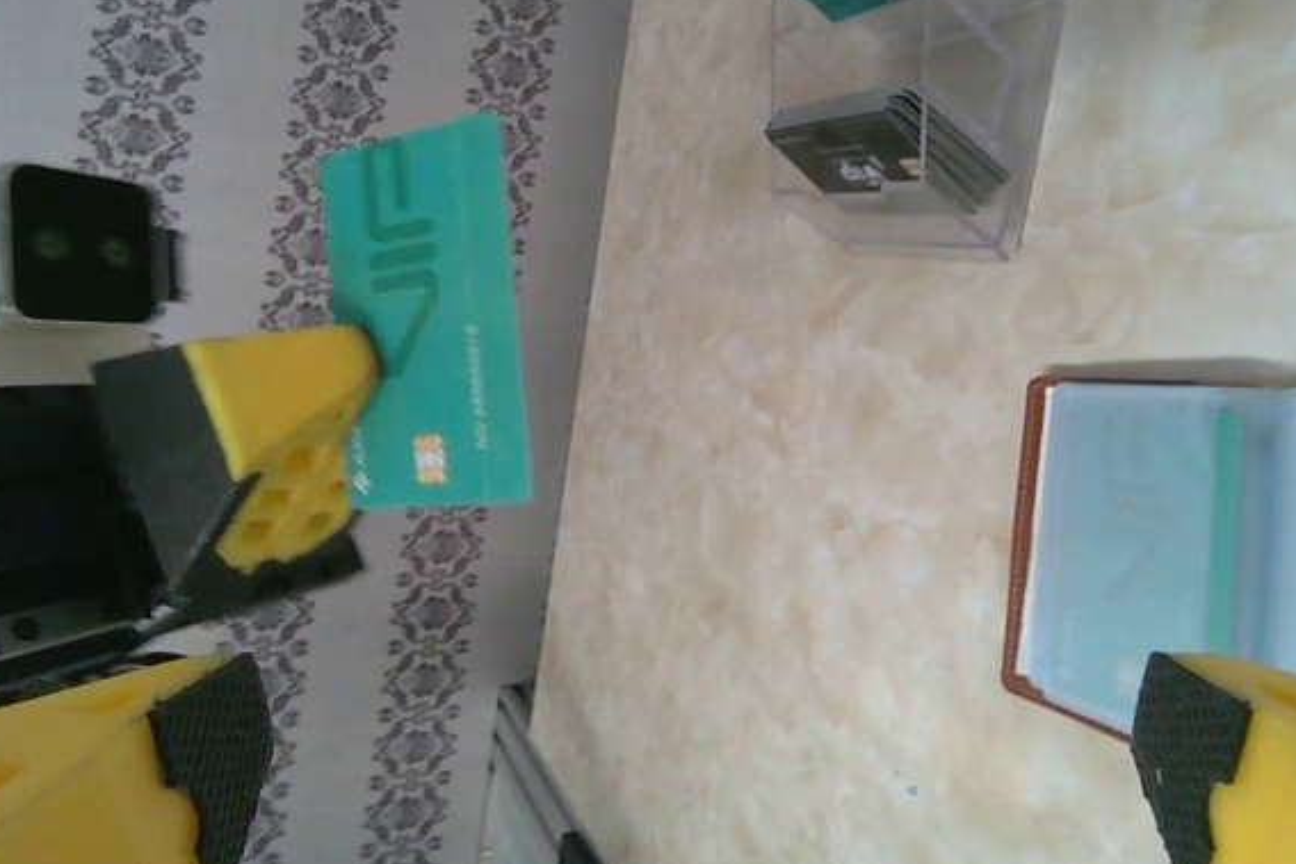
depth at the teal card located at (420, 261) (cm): 20.3
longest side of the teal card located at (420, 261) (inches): 3.3
